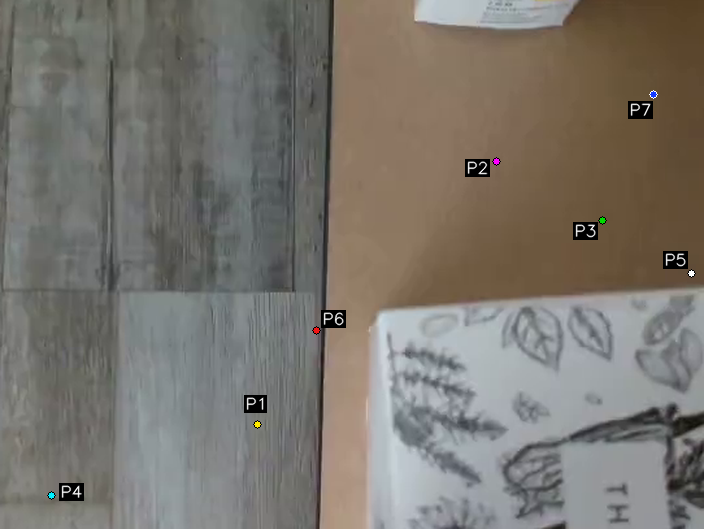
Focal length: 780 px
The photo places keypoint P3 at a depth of 0.30 m.
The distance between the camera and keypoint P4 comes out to 0.36 m.
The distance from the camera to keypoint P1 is 0.37 m.
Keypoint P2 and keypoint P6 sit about 0.12 m from each other.
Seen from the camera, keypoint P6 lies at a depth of 0.37 m.
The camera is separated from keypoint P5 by 0.30 m.
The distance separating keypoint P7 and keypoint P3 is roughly 0.05 m.
